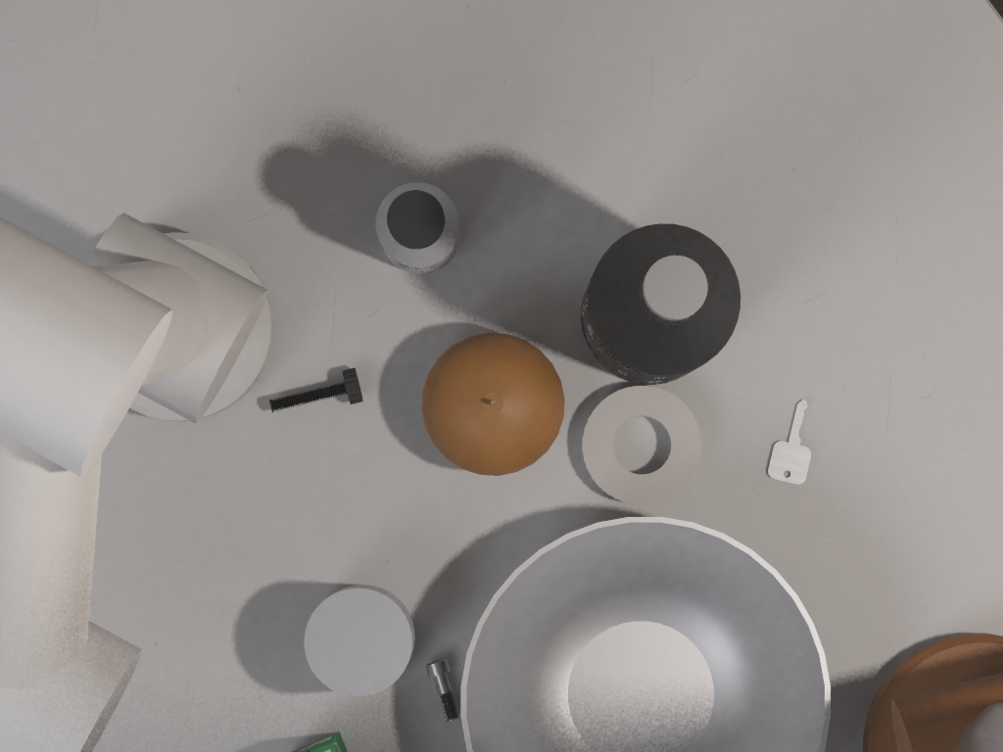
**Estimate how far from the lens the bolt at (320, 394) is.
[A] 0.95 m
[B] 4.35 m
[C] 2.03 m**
C

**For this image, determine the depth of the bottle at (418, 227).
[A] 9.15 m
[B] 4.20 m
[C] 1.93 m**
C

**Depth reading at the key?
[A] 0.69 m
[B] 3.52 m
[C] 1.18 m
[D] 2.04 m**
D

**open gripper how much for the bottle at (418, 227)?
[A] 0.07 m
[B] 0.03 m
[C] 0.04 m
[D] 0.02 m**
C

